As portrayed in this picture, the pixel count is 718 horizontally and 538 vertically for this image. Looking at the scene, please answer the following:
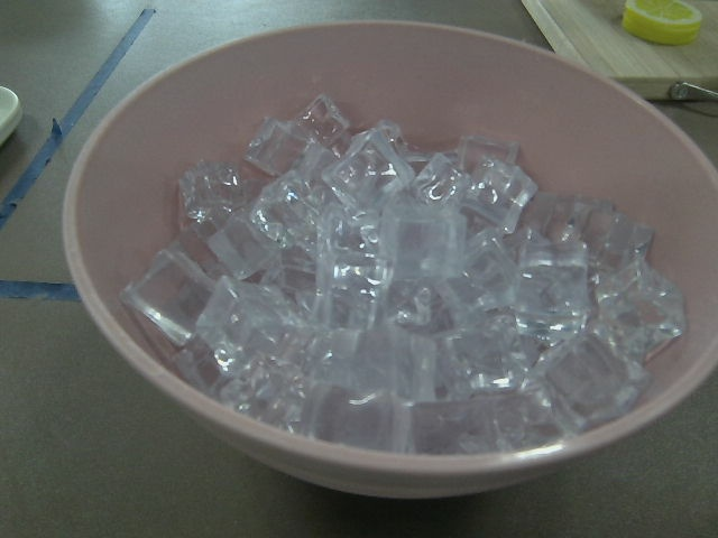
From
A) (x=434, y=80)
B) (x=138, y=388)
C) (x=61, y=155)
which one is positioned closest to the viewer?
(x=138, y=388)

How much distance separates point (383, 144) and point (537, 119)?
7.6 cm

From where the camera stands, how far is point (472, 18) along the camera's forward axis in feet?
1.556

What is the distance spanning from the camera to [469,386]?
15.1 cm

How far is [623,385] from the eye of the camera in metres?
0.146

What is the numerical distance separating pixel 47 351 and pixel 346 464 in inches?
7.15

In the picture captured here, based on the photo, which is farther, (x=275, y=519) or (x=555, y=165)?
(x=555, y=165)

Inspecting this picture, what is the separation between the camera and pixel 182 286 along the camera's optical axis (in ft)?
0.534

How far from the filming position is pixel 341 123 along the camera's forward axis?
0.788ft

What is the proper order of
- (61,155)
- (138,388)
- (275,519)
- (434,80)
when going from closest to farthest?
(275,519)
(138,388)
(434,80)
(61,155)

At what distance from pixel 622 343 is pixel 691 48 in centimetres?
37.6

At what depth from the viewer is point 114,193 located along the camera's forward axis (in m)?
0.171

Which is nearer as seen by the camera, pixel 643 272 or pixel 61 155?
pixel 643 272

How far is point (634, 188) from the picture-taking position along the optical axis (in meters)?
0.194

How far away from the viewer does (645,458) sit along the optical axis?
203 mm

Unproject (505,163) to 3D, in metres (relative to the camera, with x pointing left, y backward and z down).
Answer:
(-0.066, -0.238, -0.050)

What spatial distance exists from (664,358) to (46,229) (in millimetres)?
286

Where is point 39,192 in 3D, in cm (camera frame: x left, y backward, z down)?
(18.1, -29.4, -4.5)

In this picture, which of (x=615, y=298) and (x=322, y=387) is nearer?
(x=322, y=387)

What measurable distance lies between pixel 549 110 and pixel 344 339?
14.0cm

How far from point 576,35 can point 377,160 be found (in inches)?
12.51

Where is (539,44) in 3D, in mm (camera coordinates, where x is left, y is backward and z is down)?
(-153, -443, -194)

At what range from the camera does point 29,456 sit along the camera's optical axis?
0.195 meters
